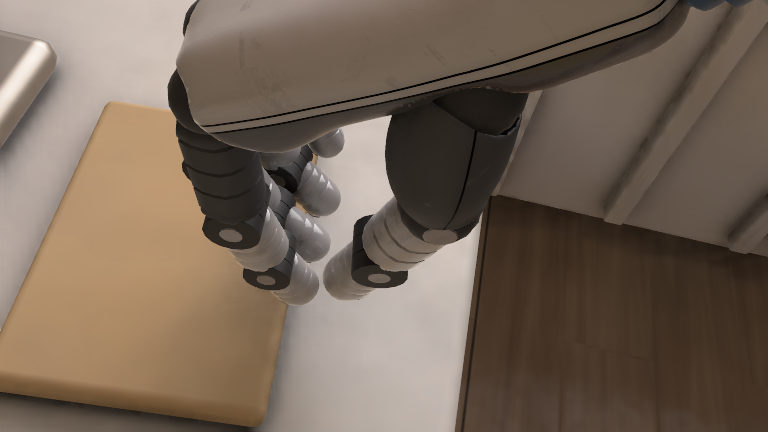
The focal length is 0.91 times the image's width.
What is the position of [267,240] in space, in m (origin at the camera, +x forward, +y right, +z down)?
(0.278, -0.046, 0.010)

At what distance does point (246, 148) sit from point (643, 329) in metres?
1.011

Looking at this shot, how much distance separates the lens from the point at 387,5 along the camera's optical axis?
0.181 metres

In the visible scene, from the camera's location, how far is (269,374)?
13.18 inches

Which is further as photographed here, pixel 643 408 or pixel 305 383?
pixel 643 408

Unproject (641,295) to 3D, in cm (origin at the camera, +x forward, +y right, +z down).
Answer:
(113.7, 41.6, 12.9)

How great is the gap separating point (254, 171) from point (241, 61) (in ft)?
0.182

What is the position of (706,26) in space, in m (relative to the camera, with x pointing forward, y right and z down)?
(0.798, 0.366, -0.215)

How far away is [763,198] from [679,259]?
0.735 feet

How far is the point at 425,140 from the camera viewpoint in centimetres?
19.8

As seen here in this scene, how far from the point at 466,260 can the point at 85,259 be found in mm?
205

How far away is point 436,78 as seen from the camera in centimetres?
18.4

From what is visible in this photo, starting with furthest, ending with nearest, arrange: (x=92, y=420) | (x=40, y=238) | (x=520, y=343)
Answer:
(x=520, y=343)
(x=40, y=238)
(x=92, y=420)

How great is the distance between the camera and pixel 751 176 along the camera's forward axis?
96.8 cm

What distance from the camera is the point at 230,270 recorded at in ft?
1.187

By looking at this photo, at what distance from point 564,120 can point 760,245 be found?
0.398 meters

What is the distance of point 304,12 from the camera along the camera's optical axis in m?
0.191

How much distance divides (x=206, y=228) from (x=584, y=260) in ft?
3.226

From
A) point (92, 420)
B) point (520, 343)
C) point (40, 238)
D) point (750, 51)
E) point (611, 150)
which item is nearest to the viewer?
point (92, 420)

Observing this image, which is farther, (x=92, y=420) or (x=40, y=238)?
(x=40, y=238)

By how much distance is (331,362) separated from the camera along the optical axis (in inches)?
14.14

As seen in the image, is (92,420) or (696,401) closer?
(92,420)

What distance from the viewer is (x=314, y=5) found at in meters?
0.191
